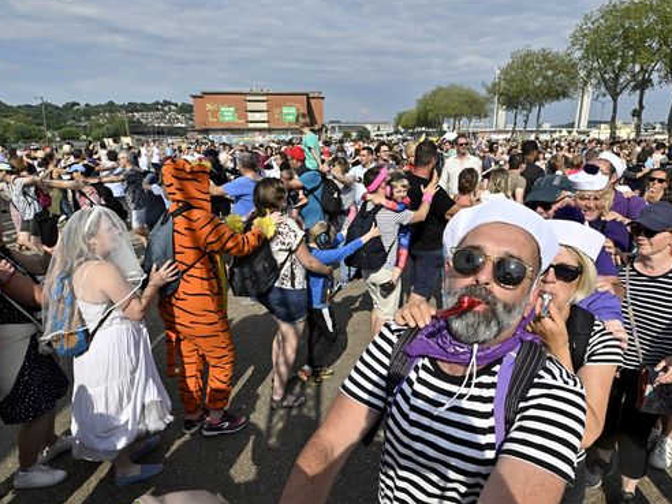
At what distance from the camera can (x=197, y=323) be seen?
3.12 metres

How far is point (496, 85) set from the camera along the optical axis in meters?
45.1

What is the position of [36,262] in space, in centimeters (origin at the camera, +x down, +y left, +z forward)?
(8, 236, 318)

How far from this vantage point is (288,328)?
12.1ft

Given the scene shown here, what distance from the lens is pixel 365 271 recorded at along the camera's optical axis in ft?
14.5

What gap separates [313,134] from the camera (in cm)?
872

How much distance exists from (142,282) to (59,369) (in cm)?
86

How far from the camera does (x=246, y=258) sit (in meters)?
3.42

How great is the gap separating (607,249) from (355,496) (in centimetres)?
246

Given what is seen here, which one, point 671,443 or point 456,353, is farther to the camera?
point 671,443

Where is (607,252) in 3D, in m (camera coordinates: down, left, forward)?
(0.00, -1.80, 2.71)

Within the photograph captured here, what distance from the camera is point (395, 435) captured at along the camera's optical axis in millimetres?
1374

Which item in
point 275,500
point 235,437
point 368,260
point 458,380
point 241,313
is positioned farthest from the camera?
point 241,313

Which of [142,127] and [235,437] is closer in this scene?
[235,437]

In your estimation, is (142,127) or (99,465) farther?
(142,127)

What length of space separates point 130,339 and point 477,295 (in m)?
2.35

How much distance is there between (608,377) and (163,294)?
278 cm

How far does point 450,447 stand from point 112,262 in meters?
2.34

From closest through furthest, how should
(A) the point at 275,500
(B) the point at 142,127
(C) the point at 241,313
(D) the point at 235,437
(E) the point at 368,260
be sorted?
(A) the point at 275,500 < (D) the point at 235,437 < (E) the point at 368,260 < (C) the point at 241,313 < (B) the point at 142,127

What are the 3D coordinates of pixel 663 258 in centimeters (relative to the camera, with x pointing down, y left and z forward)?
(4, -206, 258)

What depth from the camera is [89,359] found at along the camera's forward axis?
2587 mm

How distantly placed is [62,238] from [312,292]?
2.06m

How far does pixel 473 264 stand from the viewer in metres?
1.34
